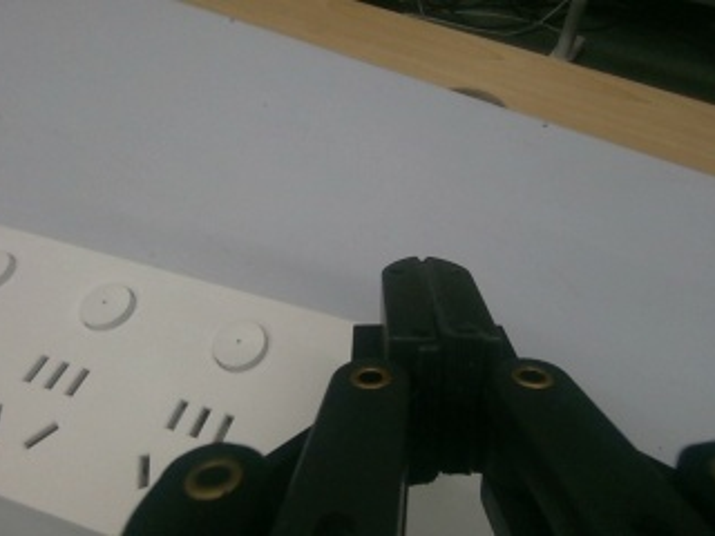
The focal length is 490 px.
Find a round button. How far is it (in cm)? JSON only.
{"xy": [240, 340], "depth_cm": 13.2}
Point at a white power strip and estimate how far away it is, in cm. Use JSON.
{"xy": [90, 362], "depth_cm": 12.8}
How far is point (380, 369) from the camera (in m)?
0.071
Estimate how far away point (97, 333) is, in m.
0.133
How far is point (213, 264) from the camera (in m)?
0.188
